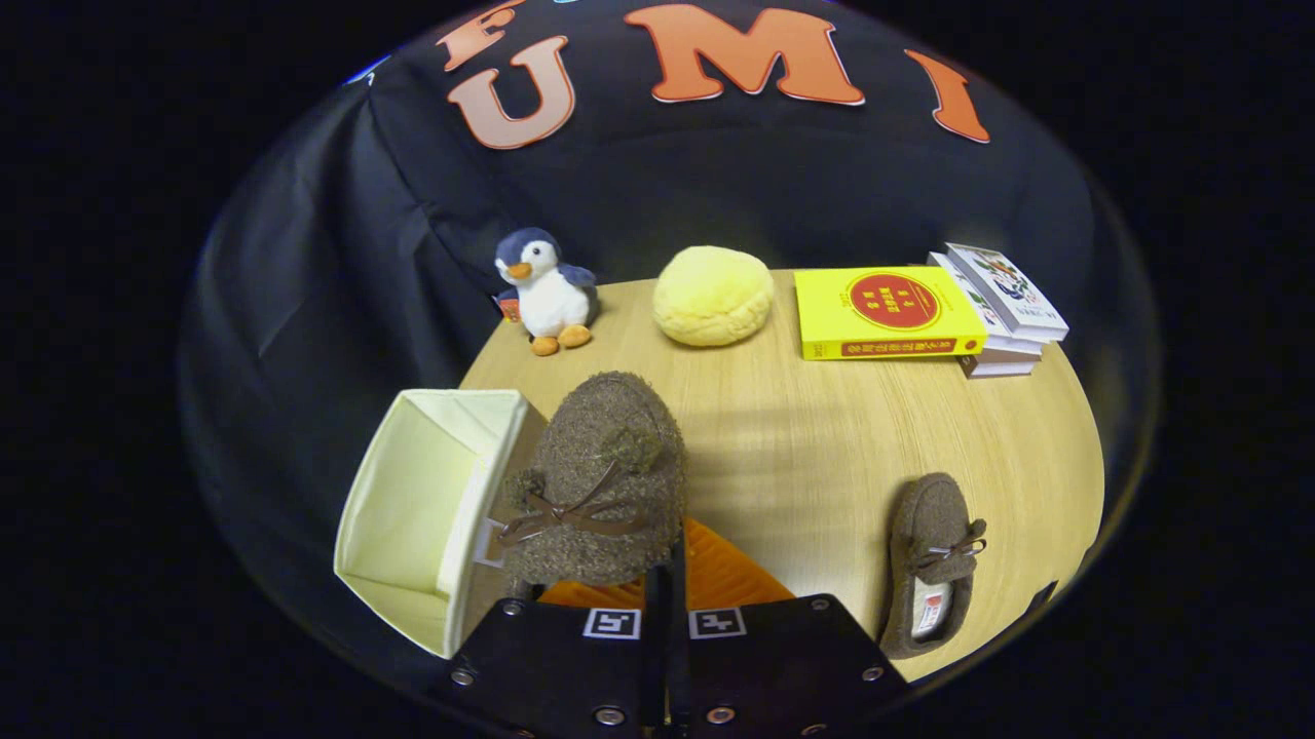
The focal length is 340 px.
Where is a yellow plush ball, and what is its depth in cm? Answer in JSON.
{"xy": [714, 288], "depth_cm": 39.3}
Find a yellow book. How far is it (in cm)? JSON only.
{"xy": [878, 311], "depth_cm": 37.4}
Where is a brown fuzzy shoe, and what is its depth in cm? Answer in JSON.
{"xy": [919, 550], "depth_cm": 18.3}
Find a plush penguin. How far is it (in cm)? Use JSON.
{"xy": [555, 285], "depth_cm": 48.2}
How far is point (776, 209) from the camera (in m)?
0.508
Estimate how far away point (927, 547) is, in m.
0.178
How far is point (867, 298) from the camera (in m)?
0.397
